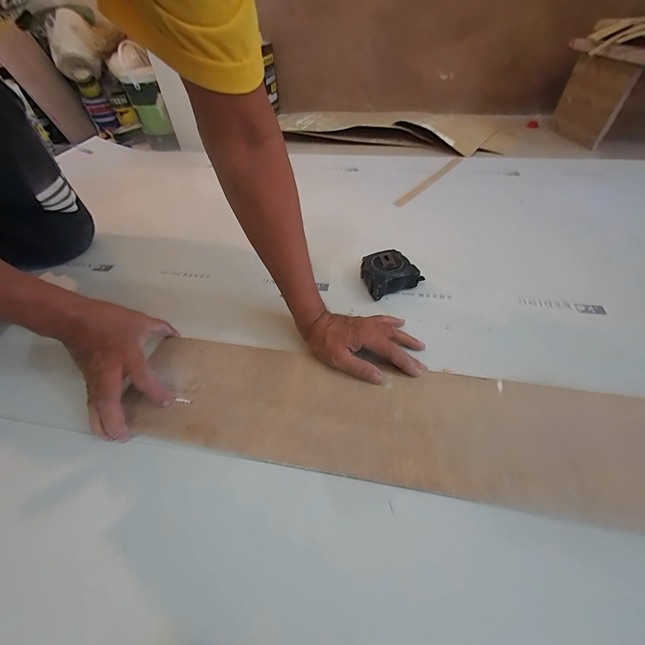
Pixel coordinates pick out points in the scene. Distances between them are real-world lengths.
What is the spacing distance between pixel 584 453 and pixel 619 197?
76.0 centimetres

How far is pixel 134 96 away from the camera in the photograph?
948mm

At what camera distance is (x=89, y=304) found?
357 millimetres

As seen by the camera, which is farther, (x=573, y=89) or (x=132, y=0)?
(x=573, y=89)

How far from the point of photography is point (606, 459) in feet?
1.007

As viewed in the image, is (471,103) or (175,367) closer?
(175,367)

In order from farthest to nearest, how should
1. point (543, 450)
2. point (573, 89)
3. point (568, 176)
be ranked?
point (573, 89) → point (568, 176) → point (543, 450)

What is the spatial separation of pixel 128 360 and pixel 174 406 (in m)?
0.076

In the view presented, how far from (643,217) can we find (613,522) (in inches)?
30.96

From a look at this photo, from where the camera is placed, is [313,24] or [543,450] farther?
[313,24]

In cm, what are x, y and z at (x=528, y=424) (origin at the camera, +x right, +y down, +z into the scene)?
(23.1, 11.4, 33.5)

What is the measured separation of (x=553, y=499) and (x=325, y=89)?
147.6 centimetres

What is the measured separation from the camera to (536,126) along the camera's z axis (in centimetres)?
108.1

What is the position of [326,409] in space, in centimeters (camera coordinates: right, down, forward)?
(0.5, 10.4, 35.5)

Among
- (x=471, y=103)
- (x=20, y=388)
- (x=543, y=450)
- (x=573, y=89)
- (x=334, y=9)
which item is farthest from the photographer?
(x=471, y=103)

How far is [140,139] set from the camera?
119.9 cm

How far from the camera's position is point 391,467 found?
0.306m

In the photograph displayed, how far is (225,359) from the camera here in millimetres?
406

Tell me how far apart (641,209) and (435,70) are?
0.910 m

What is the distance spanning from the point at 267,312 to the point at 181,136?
0.830 meters

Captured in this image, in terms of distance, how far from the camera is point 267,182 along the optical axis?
1.044 ft

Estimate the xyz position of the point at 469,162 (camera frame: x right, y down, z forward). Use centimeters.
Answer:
(41.6, -45.5, 84.6)

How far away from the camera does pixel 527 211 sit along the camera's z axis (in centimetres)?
75.1
